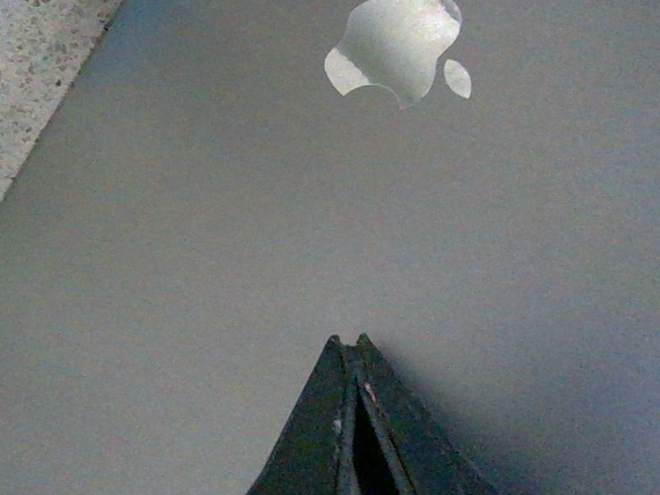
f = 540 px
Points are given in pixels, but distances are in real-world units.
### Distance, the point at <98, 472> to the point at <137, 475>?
~2.1 centimeters

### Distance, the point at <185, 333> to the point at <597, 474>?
~8.2 centimeters

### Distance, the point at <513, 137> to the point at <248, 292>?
~6.0 centimeters

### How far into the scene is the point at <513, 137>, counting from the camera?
Depth: 9.7 centimeters.

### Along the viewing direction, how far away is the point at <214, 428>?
Depth: 11.2 centimeters.

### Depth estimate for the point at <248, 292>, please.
Looks like 11.3 centimeters.

